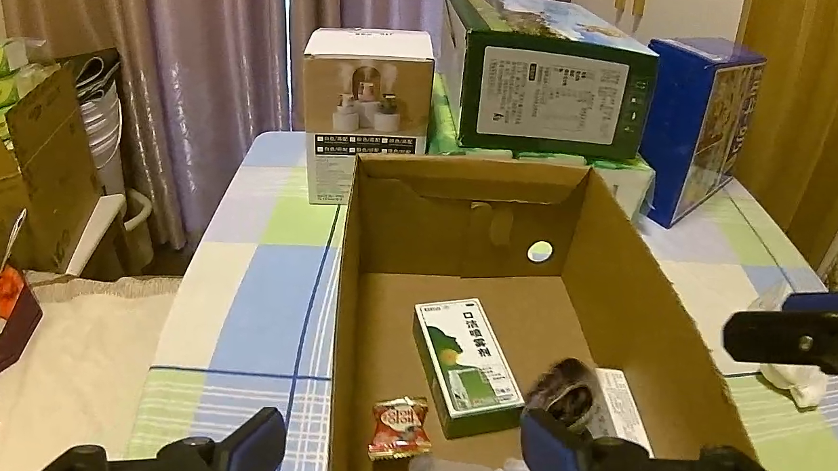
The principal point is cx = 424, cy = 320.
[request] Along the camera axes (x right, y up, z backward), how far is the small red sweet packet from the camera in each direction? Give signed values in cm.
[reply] (-0.5, -9.3, -33.5)
